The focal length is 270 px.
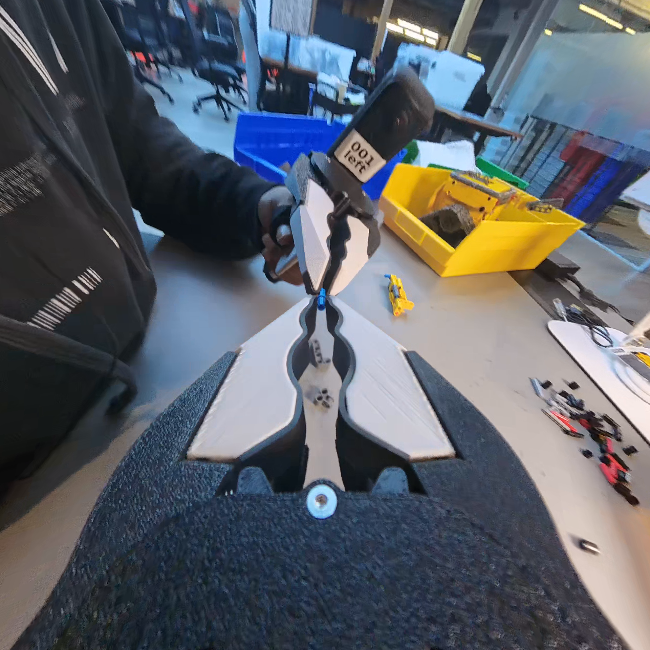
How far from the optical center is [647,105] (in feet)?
10.297

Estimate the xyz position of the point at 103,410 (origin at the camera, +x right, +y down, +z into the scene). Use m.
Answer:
(-0.159, 0.062, 0.196)

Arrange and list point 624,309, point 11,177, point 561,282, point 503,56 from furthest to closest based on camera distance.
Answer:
point 503,56
point 624,309
point 561,282
point 11,177

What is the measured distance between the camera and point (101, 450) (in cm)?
17.9

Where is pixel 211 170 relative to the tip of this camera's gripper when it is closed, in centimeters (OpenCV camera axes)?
(-12.9, -16.0, 15.6)

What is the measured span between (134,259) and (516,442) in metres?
0.368

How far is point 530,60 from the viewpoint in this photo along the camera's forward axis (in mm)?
4413

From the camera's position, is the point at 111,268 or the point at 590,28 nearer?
the point at 111,268

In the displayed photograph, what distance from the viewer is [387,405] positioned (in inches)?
2.98

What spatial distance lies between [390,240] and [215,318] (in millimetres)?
353

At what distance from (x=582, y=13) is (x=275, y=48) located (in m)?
4.935

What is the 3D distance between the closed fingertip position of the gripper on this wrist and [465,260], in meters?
0.364

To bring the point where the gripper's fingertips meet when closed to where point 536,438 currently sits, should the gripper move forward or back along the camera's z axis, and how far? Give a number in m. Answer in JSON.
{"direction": "forward", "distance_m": 0.108}

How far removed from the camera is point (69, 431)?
18.3 cm

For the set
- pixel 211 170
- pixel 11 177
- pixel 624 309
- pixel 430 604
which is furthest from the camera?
pixel 624 309

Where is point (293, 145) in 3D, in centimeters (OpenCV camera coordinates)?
(-7.1, -40.0, 60.6)

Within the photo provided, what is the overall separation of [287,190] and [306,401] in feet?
0.670

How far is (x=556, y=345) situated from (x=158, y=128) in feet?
1.856

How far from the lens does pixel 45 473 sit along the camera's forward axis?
0.539 feet

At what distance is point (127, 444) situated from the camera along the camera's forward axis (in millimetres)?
184

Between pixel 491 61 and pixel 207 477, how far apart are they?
7452mm

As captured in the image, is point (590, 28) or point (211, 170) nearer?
point (211, 170)

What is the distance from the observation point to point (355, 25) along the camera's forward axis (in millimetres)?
4825

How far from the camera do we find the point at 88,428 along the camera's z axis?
0.611 ft

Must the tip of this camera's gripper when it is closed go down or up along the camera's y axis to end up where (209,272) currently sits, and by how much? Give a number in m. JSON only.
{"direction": "up", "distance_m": 0.049}

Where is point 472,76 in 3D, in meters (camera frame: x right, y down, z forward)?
(1.709, -2.889, 3.169)

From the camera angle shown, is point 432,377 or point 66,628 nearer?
point 66,628
